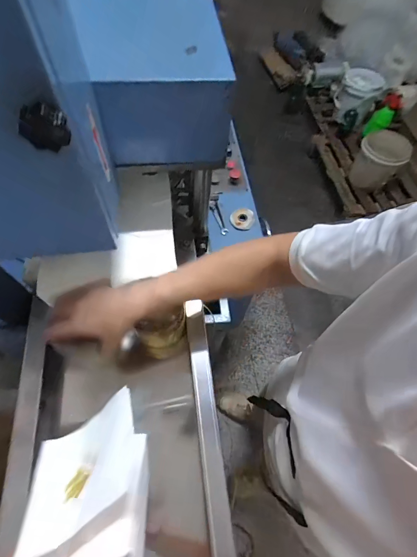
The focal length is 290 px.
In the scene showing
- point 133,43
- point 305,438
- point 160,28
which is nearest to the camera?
point 305,438

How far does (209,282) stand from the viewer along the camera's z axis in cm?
41.7

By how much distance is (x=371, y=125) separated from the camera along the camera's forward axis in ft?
6.327

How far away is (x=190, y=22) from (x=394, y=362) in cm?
61.3

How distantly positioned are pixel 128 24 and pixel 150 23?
0.064 m

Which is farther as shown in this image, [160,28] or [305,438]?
[160,28]

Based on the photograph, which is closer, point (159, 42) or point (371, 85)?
point (159, 42)

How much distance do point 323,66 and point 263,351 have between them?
89.54 inches

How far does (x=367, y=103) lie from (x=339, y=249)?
2.540m

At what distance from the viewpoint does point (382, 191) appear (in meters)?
1.924

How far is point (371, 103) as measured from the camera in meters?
2.277

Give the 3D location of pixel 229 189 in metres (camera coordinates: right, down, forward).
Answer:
(0.070, -0.302, 0.985)

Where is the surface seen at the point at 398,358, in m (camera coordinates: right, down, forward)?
(0.174, 0.073, 0.265)

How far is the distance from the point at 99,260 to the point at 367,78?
269.6 centimetres

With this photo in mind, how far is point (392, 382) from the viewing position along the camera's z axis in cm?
26.7

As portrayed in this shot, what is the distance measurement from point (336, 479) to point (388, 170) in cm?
201.8

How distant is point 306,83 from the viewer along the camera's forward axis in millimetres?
2208

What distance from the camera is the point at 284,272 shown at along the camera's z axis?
0.420 m

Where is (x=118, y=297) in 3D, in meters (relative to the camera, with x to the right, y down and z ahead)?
(-0.130, 0.027, 0.418)

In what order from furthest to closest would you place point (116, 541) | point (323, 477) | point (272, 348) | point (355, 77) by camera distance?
point (355, 77) > point (272, 348) > point (323, 477) > point (116, 541)

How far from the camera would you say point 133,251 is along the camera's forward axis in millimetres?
521

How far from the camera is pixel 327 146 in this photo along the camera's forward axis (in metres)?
2.209
